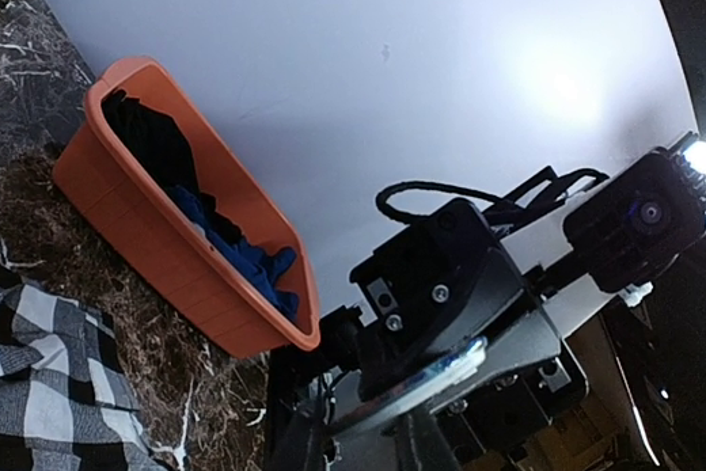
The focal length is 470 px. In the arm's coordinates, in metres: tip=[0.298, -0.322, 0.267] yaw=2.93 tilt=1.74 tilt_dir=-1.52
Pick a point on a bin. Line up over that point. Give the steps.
Bin: at (132, 208)
Where the gripper would land: (361, 415)
Error right in the picture ≈ -0.111 m
Error up in the picture ≈ 0.315 m
Picture right, in the arm's axes = (cos(yaw), sin(yaw)) = (cos(2.93), sin(2.93)) = (-0.978, 0.210)
Picture up, in the arm's axes = (-sin(yaw), cos(yaw)) = (-0.210, -0.978)
Move = error right · picture right + error up · picture up = -0.111 · (-0.978, 0.210) + 0.315 · (-0.210, -0.978) = (0.042, -0.331) m
New position = tip + move = (0.298, -0.322) + (0.042, -0.331) = (0.340, -0.653) m
Distance to move = √(0.042² + (-0.331)²) = 0.334 m
Lined up already (within 0.02 m)? 0.334 ≥ 0.02, so no
